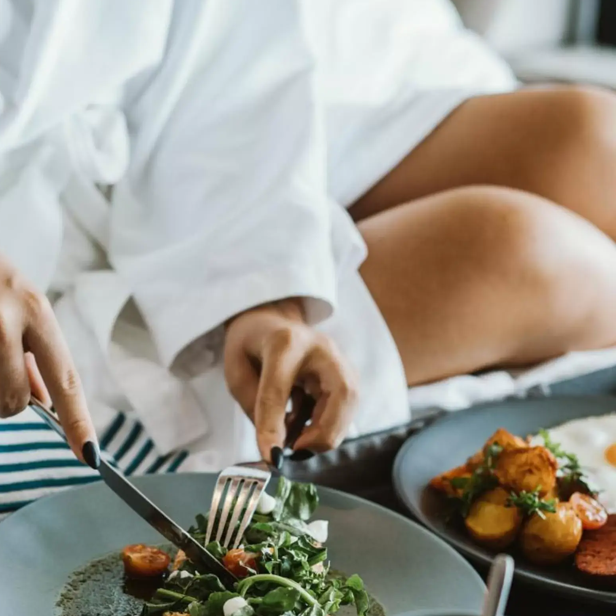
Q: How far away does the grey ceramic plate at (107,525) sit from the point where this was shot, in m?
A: about 1.040 m
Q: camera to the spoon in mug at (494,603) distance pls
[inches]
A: about 27.7 in
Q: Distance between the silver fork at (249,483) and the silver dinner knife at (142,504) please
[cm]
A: about 8.1 cm
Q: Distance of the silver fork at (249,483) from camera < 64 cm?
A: no
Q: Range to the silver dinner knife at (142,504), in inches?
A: about 37.8 in
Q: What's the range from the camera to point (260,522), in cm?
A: about 99.5 cm
